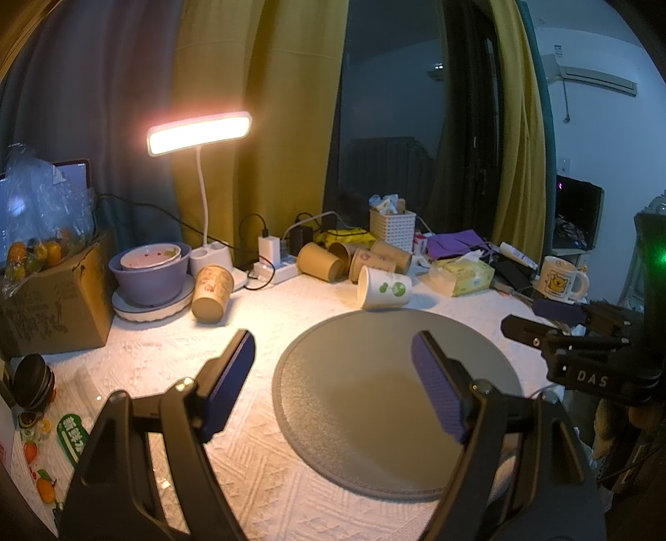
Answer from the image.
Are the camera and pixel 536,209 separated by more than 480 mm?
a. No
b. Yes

b

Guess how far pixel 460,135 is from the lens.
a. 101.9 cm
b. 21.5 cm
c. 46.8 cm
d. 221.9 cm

a

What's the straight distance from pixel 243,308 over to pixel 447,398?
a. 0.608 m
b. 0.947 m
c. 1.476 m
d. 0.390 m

d

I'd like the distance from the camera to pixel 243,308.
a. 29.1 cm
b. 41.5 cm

b

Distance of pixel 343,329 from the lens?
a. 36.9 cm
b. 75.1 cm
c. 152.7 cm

a

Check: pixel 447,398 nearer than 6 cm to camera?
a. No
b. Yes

a

